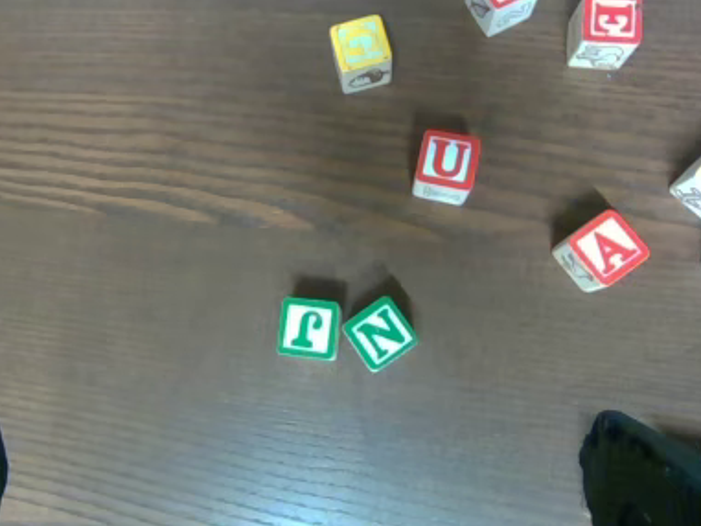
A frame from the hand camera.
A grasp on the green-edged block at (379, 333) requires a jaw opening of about 28 mm.
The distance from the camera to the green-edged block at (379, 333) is 308 mm.
